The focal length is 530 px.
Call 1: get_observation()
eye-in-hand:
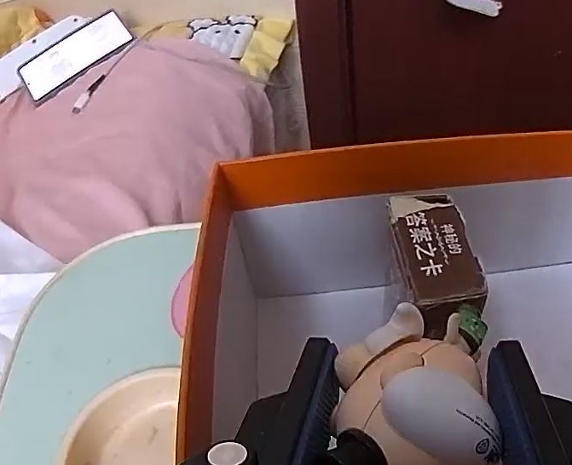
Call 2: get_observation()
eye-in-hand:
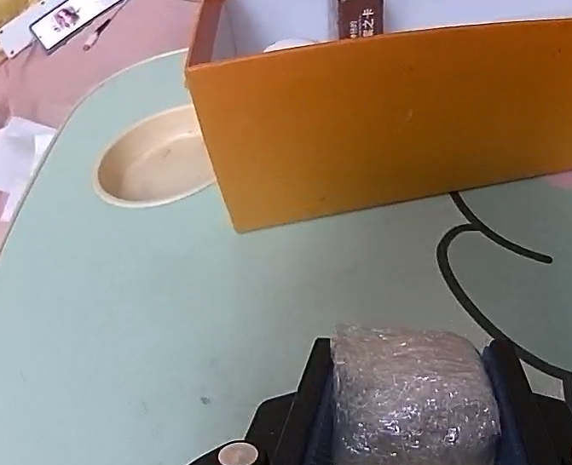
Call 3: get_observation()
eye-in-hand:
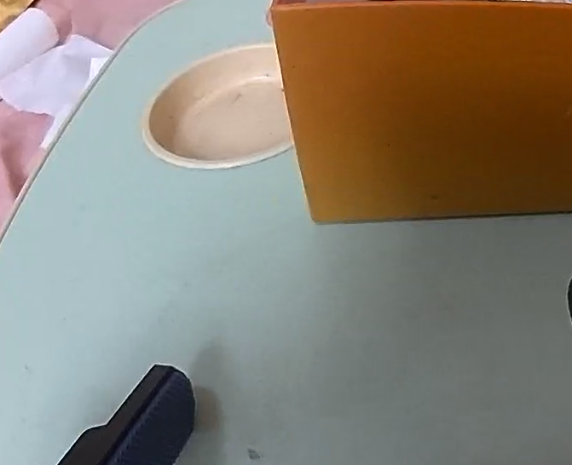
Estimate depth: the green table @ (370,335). I'd estimate 4.9 inches.
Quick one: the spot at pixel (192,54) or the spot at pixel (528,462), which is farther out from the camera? The spot at pixel (192,54) is the more distant one.
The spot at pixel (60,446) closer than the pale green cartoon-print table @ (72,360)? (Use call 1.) Yes
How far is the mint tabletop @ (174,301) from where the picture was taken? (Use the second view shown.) The depth is 7.0 inches.
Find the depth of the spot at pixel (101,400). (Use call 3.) Looks like 4.9 inches.
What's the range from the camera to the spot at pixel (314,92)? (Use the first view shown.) Roughly 28.4 inches.
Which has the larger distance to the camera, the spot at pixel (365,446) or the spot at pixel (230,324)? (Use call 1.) Looks like the spot at pixel (230,324).
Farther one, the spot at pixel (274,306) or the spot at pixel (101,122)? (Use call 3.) Looks like the spot at pixel (101,122).
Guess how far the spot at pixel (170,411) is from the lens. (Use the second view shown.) The depth is 5.8 inches.
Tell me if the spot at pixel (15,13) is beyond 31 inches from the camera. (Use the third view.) No
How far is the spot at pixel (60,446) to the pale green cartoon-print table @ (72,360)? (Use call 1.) Looks like 1.5 inches.
